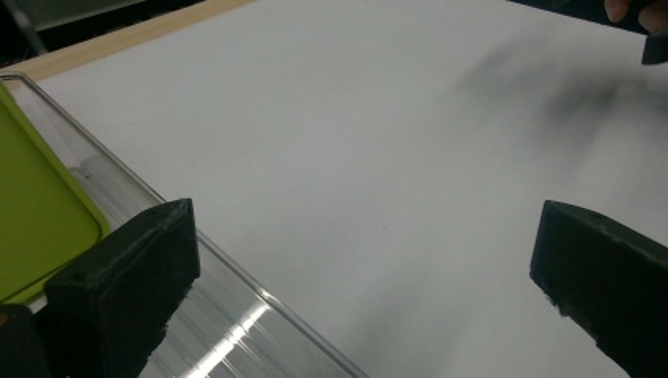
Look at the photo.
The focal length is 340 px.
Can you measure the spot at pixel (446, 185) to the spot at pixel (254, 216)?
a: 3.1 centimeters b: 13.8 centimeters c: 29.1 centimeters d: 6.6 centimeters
b
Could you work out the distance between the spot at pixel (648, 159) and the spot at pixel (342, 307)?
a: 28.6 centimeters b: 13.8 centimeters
a
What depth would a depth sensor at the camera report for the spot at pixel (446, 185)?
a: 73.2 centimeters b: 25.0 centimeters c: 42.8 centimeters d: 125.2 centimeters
b
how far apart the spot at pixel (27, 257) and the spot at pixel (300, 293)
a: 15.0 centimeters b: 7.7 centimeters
a
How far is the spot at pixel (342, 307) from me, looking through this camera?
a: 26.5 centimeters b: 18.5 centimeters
b
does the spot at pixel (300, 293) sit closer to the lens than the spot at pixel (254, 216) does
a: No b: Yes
b
